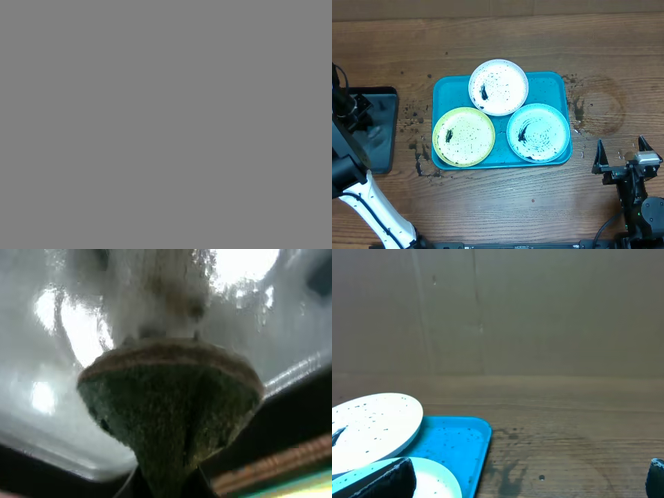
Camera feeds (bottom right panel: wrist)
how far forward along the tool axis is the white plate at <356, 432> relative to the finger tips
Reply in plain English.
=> Around 9.9 in forward.
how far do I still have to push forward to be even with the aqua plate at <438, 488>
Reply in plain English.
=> 5.8 in along the approach axis.
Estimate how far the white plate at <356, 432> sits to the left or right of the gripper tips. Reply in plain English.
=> From here, 11.3 in left.
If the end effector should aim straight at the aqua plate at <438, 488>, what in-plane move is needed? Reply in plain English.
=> About 4.5 in left and 6.9 in down.
